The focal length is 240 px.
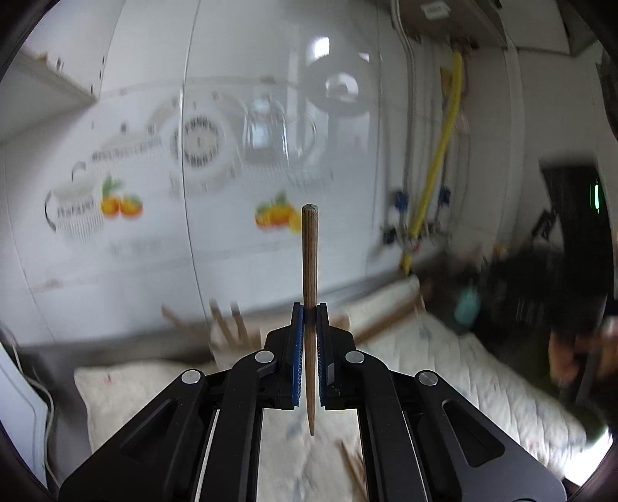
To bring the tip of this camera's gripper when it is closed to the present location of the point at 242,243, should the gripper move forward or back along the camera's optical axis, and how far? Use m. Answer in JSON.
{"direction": "forward", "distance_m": 0.214}

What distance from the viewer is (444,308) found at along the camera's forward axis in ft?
1.902

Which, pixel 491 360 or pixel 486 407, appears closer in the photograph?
pixel 486 407

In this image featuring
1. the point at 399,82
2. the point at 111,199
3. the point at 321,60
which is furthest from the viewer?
the point at 399,82

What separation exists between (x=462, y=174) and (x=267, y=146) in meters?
0.544

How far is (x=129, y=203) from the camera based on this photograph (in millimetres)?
241

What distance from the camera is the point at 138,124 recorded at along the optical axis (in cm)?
21.0

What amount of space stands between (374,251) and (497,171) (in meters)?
0.405

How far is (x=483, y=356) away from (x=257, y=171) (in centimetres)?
57.5

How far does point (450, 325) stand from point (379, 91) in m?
0.561

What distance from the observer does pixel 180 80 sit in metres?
0.214

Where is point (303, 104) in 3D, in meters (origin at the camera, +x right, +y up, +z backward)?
(-0.011, 0.217, -0.309)

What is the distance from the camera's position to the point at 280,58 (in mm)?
262

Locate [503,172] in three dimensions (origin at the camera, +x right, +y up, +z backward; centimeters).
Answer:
(48.8, 19.6, -43.5)

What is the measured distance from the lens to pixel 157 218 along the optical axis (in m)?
0.268

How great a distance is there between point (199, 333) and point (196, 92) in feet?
1.167

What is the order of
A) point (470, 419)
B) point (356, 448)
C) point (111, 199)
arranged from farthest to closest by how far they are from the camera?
point (356, 448)
point (111, 199)
point (470, 419)

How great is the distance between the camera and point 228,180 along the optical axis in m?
0.301

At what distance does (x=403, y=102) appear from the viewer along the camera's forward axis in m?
0.393

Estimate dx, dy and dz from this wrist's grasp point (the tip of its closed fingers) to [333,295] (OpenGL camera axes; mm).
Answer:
(43, -54, -327)

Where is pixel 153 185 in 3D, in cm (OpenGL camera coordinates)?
(-20.4, 8.4, -25.1)

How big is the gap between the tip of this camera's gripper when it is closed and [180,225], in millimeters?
248

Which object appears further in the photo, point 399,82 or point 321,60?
point 399,82

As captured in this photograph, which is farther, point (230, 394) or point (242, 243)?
point (242, 243)

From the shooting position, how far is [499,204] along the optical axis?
0.466m

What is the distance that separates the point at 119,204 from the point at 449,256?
78.3 centimetres

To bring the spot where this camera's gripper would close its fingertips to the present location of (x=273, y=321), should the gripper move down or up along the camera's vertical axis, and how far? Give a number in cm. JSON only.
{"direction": "down", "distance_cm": 7.0}
